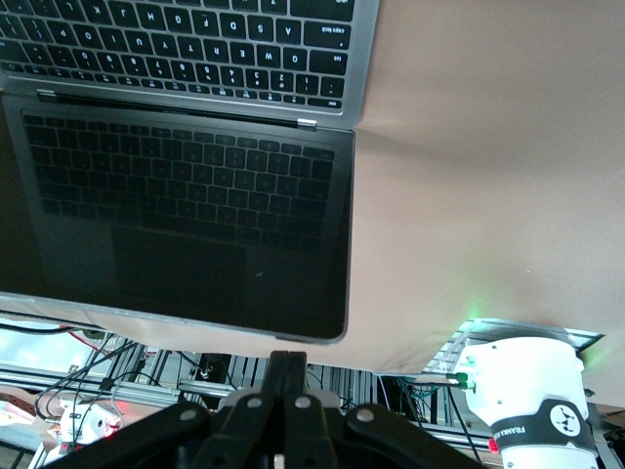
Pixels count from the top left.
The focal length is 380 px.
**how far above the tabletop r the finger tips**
0.214 metres

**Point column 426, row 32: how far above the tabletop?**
0.000 metres

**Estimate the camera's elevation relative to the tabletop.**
0.272 metres

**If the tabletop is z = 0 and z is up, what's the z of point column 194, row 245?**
0.150 metres

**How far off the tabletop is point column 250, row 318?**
0.192 metres

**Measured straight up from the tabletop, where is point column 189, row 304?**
0.188 metres

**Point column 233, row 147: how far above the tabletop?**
0.050 metres

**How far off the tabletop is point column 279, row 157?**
0.056 metres

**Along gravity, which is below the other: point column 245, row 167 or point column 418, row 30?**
point column 418, row 30

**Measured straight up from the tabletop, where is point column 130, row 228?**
0.143 metres

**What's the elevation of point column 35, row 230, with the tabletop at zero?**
0.154 metres

